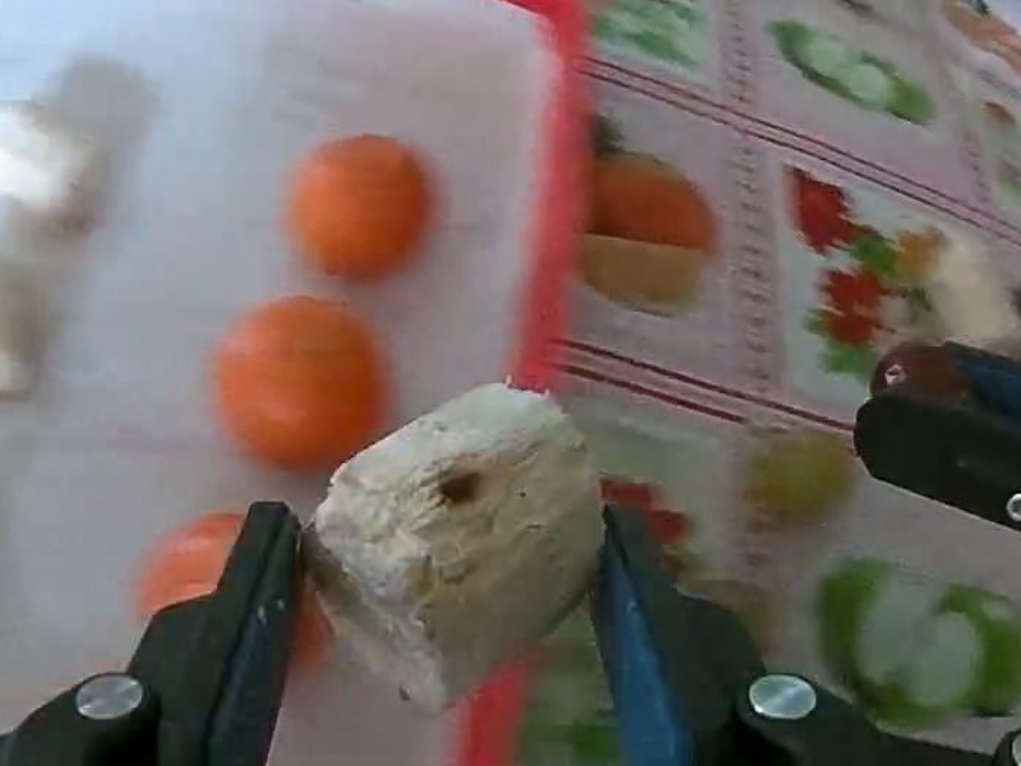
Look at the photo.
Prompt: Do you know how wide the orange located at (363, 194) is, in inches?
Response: 1.3 in

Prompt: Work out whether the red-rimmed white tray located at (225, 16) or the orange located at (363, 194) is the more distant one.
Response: the red-rimmed white tray

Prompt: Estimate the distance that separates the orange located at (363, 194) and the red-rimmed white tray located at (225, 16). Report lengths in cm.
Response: 10.0 cm

